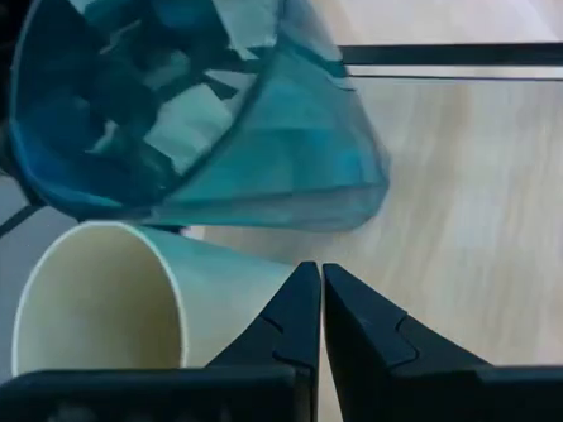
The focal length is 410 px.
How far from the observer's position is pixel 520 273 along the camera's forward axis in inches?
7.49

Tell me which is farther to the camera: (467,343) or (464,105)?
(464,105)

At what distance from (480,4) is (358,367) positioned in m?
0.396

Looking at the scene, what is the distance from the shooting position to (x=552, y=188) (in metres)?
0.191

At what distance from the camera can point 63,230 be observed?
1.812 metres

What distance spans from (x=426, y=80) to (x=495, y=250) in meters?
0.099

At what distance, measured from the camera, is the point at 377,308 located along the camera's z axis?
3.11 inches

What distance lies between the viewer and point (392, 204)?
225 millimetres

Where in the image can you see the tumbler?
[191, 123]

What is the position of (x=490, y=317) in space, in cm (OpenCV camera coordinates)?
(9.9, 5.1, 19.2)

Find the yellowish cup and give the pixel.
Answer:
(104, 298)

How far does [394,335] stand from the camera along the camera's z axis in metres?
0.069

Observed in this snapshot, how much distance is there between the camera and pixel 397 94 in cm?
23.4

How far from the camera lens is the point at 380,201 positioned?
0.223 m

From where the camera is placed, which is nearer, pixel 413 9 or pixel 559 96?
pixel 559 96

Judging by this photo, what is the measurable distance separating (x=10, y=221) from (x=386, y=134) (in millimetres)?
2251

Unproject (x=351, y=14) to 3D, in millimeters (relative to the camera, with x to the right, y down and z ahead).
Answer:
(72, -204, 424)

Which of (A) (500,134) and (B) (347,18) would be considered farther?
(B) (347,18)

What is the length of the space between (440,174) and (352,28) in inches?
10.46
